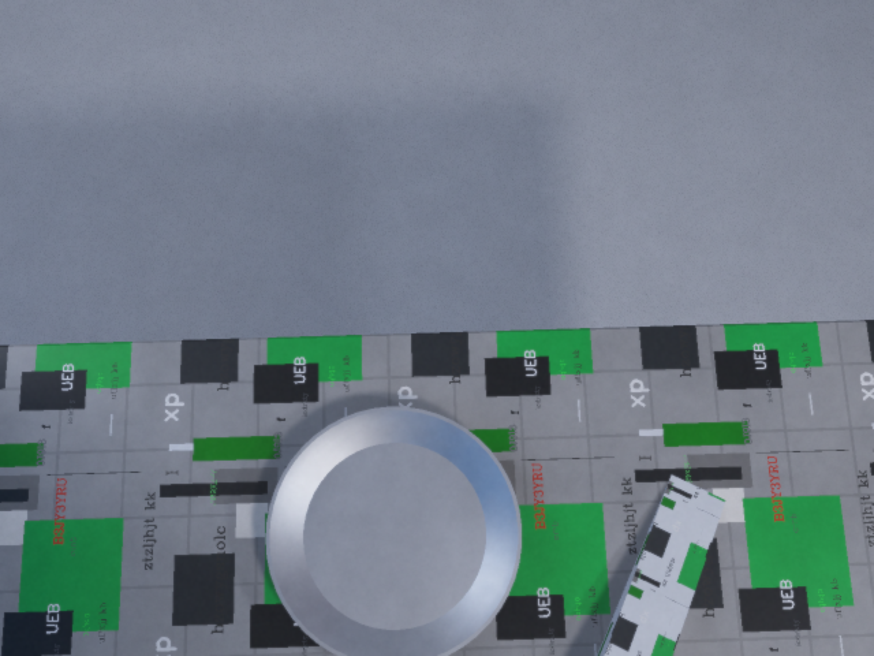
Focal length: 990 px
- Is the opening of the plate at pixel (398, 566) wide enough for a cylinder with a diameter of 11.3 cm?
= Yes
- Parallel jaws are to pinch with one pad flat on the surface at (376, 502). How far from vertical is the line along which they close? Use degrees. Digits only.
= 0
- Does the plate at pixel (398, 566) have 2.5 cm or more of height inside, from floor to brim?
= No
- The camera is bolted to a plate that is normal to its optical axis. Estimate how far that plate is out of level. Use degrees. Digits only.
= 14
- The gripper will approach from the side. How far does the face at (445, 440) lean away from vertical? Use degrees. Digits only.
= 55
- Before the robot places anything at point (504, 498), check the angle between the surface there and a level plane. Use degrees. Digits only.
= 36
